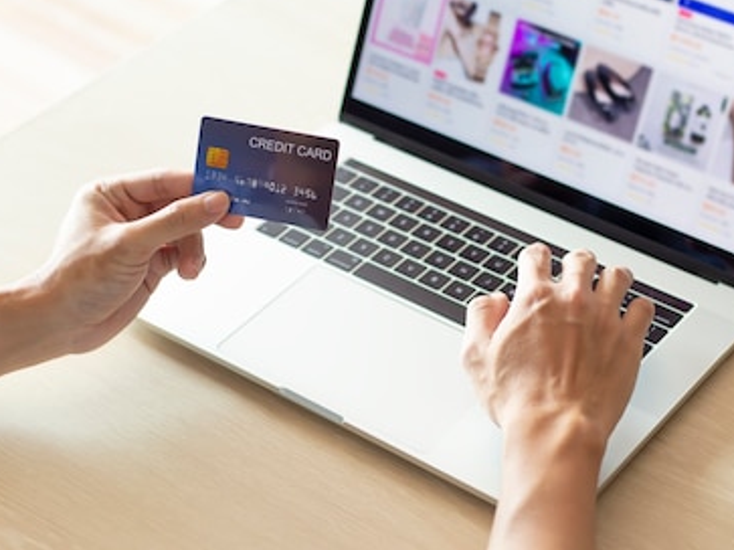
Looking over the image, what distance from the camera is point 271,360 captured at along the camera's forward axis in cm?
114

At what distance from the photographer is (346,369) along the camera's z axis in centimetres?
114

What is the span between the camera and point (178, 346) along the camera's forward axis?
1.19m

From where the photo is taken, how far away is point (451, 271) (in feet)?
3.97

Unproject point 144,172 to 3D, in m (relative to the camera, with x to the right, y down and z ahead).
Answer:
(-0.16, -0.07, 1.17)

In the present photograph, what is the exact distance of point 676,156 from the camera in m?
1.19

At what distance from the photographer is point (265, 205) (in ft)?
3.72

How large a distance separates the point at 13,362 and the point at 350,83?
381 mm

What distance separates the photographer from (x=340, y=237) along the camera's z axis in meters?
1.25

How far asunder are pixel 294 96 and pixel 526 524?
22.6 inches

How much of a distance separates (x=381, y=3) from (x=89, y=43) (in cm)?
174

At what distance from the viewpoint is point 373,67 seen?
1323 mm

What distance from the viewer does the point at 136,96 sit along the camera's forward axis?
143 cm

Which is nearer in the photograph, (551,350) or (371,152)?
(551,350)

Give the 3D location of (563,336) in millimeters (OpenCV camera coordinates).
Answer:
(133, 42, 1069)

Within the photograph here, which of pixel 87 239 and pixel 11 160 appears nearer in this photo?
pixel 87 239

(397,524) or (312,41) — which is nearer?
(397,524)

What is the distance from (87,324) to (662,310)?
1.39 ft

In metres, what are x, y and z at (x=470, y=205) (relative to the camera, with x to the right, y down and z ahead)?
(0.08, -0.06, 1.28)

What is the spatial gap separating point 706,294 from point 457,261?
7.5 inches

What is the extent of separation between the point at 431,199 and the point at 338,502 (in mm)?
315
